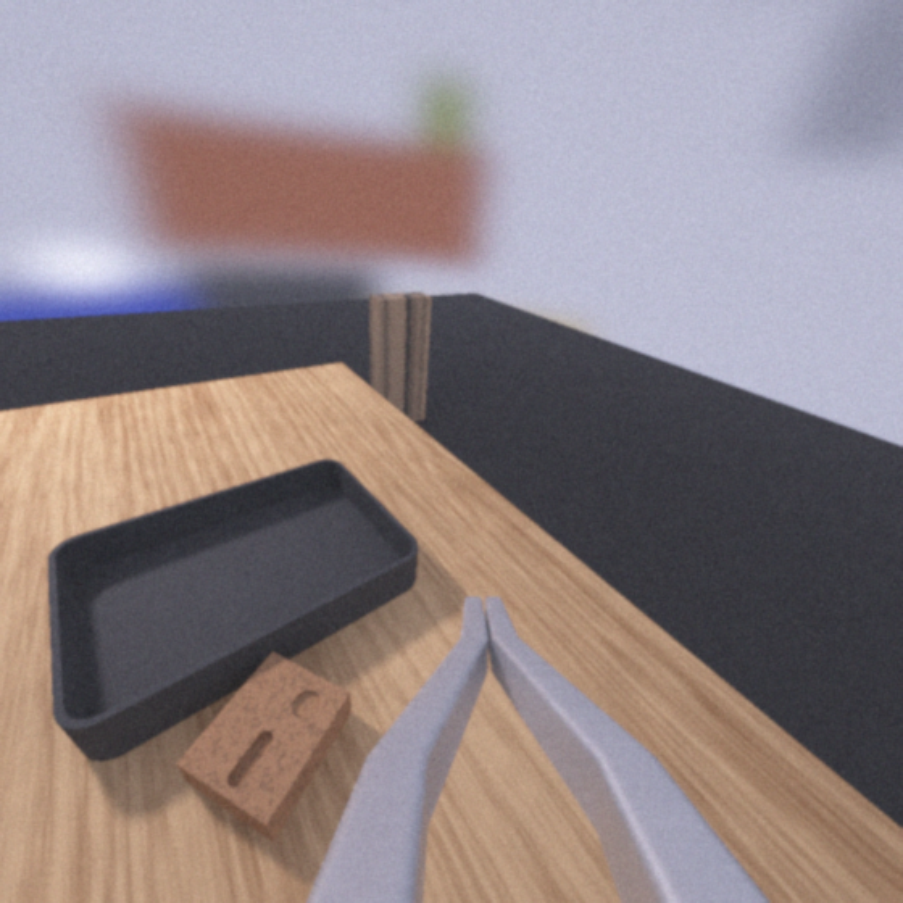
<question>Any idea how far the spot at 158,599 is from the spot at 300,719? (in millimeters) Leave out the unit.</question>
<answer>225</answer>
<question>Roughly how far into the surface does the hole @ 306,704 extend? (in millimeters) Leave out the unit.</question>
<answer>5</answer>
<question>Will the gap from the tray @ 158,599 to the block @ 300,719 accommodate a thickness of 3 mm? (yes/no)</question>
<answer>yes</answer>
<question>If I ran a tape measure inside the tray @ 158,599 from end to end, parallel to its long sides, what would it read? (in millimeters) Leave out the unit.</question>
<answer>304</answer>
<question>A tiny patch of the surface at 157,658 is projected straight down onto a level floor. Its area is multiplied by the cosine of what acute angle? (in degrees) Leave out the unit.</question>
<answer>0</answer>
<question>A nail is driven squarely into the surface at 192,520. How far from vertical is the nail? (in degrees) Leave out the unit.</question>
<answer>90</answer>
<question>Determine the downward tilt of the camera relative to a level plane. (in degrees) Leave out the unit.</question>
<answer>32</answer>
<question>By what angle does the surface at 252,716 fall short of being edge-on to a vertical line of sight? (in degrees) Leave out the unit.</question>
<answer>90</answer>
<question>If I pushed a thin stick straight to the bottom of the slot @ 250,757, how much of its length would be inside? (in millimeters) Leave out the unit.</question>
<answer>7</answer>
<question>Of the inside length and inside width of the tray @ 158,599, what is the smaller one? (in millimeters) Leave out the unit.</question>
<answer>217</answer>
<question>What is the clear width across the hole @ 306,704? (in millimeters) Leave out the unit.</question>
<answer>23</answer>
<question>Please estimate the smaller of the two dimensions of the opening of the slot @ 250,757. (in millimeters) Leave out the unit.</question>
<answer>13</answer>
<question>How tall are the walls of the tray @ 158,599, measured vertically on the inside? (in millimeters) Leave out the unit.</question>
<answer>46</answer>
